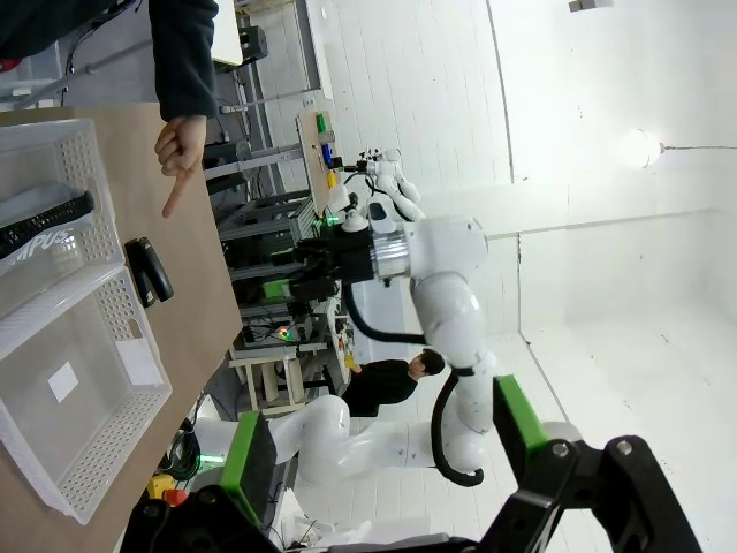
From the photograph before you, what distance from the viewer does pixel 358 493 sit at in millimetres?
3155

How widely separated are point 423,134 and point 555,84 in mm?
1559

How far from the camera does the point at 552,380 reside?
158.11 inches

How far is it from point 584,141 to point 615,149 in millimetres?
409

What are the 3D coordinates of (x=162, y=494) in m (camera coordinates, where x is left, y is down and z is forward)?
(0.412, 0.423, 0.688)

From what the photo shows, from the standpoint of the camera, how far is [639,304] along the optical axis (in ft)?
15.37

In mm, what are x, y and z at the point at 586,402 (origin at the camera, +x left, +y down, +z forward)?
(-2098, 1156, 3549)

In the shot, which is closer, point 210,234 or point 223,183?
point 210,234

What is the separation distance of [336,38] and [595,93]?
283.9 cm

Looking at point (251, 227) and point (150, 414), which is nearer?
point (150, 414)

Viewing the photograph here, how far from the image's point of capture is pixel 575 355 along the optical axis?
168.48 inches

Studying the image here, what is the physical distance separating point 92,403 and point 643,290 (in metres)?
5.70

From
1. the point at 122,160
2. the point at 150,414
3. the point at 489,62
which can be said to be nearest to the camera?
the point at 150,414

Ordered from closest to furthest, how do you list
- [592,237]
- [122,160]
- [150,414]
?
1. [150,414]
2. [122,160]
3. [592,237]

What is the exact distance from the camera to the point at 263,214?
2.87 metres

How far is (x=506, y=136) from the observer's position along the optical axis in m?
4.10

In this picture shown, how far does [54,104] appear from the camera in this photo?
1.26 m

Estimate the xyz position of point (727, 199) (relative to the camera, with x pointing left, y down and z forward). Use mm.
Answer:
(-4426, -1026, 3717)

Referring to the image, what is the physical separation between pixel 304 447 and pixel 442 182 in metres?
3.91

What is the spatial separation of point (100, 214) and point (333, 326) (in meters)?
2.14

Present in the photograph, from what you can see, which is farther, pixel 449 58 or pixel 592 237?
pixel 592 237

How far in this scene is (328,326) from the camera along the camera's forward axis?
259.6 cm

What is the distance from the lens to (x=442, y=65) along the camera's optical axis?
3864 mm
